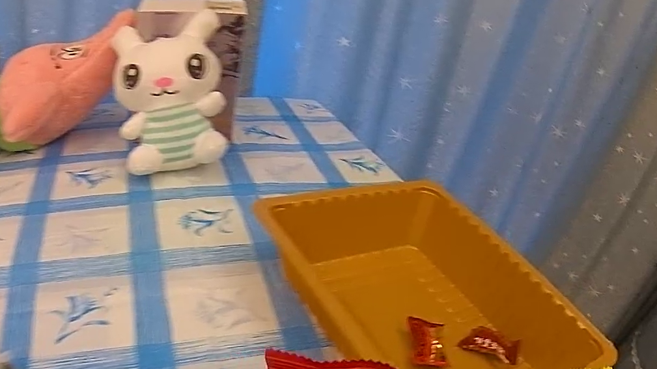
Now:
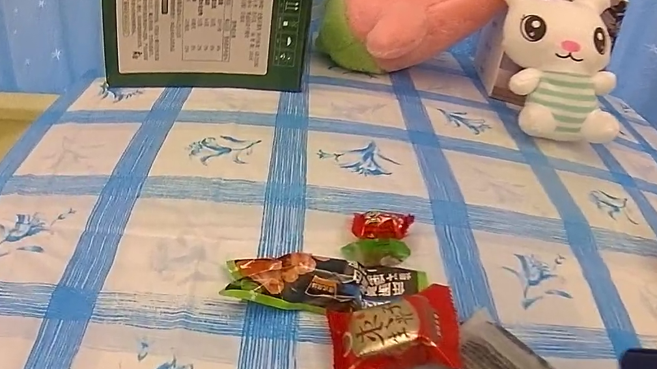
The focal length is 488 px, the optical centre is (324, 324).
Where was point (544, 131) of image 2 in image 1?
[151, 168]
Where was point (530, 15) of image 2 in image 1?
[127, 65]
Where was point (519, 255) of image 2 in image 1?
[71, 297]
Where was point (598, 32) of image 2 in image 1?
[193, 59]
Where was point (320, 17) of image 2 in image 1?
out of view
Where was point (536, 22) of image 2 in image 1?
[132, 70]
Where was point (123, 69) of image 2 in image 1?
out of view
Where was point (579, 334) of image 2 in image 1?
[103, 356]
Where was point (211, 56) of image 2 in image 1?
out of view
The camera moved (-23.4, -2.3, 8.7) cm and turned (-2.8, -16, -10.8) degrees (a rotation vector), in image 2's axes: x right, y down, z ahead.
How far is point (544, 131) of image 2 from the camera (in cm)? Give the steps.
Same point in image 1: (151, 168)
Lens distortion: too large to triangulate
Estimated depth ≈ 43.5 cm
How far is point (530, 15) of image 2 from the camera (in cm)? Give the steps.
Same point in image 1: (127, 65)
Lens distortion: too large to triangulate
Estimated depth ≈ 38.5 cm
